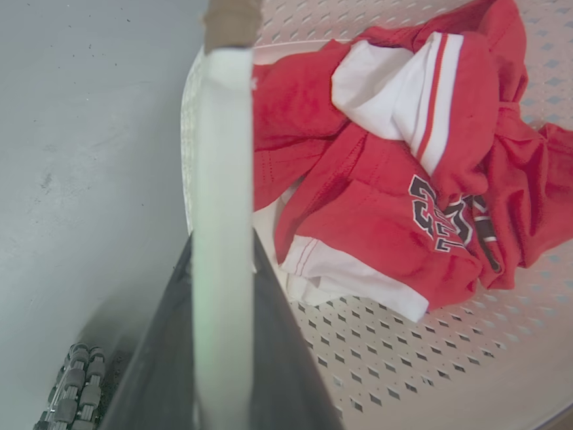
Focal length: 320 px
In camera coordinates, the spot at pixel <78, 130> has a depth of 36.0 cm.
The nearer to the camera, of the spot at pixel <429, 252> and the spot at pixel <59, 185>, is the spot at pixel <429, 252>.
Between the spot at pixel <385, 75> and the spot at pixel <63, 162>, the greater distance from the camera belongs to the spot at pixel <63, 162>.
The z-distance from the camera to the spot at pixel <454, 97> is 21.3 cm.
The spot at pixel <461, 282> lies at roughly 24.7 cm from the camera.
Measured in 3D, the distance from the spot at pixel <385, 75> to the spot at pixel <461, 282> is 15.4 cm.
